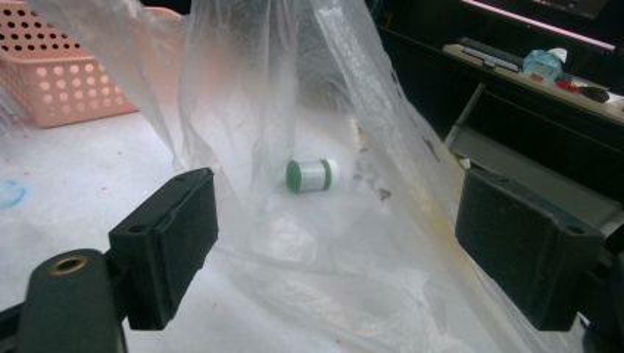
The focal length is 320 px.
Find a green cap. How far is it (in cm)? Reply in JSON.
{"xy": [312, 175], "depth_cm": 37.2}
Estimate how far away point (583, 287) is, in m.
0.066
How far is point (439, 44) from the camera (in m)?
1.765
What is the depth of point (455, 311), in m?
0.298
